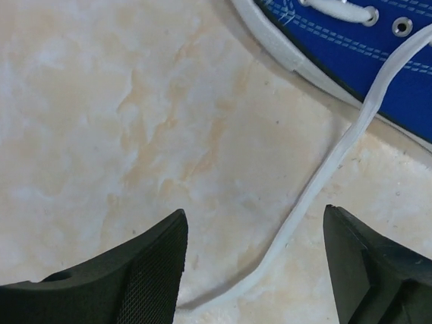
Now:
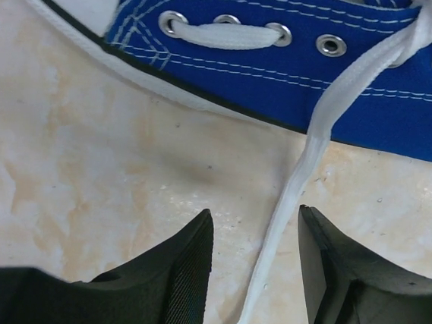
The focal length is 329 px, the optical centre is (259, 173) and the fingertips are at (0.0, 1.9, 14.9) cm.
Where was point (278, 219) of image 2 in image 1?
[316, 181]
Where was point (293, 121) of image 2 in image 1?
[358, 88]
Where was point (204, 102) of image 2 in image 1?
[301, 58]
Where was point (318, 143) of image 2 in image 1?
[369, 110]
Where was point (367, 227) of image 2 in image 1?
[384, 215]
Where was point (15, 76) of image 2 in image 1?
[173, 14]
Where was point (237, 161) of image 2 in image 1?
[299, 123]
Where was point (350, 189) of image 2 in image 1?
[377, 176]
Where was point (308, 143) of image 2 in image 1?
[362, 109]
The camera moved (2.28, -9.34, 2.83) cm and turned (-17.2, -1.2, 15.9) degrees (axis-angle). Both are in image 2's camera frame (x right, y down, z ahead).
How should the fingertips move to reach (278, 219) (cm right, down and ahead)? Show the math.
In image 1: (316, 181)
Lens distortion: small
With the camera's turn undone = (316, 181) rotated by (17.2, 1.2, -15.9) degrees = (312, 63)
Shift in y = 63 - 219 = -156 px
Pixels from centre = 63 - 173 = -110 px
Depth = (focal length · move down - pixels from centre · move ahead) / shift = (329 · (-9.34) - (-110) · 2.83) / (-156) = (-3072.86 - (-311.3)) / (-156) = -2761.56 / (-156) = 17.7 cm
Right of the camera = (x - centre x) · depth / focal length = (278 - 259) · 17.7 / 329 = 1.0 cm
Down from the camera = (y - centre y) · depth / focal length = (219 - 173) · 17.7 / 329 = 2.5 cm
From the fingertips = (right, down, depth) - fingertips = (1.0, 2.5, 17.7) - (0.0, 1.9, 14.9) = (1.0, 0.6, 2.8) cm
Between the fingers? no
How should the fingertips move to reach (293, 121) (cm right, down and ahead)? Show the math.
In image 1: (358, 88)
Lens distortion: small
With the camera's turn undone = (358, 88) rotated by (17.2, 1.2, -15.9) degrees = (335, -61)
Shift in y = -61 - 121 = -182 px
Pixels from centre = -61 - 173 = -234 px
Depth = (focal length · move down - pixels from centre · move ahead) / shift = (329 · (-9.34) - (-234) · 2.83) / (-182) = (-3072.86 - (-662.22)) / (-182) = -2410.64 / (-182) = 13.2 cm
Right of the camera = (x - centre x) · depth / focal length = (293 - 259) · 13.2 / 329 = 1.4 cm
Down from the camera = (y - centre y) · depth / focal length = (121 - 173) · 13.2 / 329 = -2.1 cm
From the fingertips = (right, down, depth) - fingertips = (1.4, -2.1, 13.2) - (0.0, 1.9, 14.9) = (1.4, -4.0, -1.7) cm
Between the fingers? no
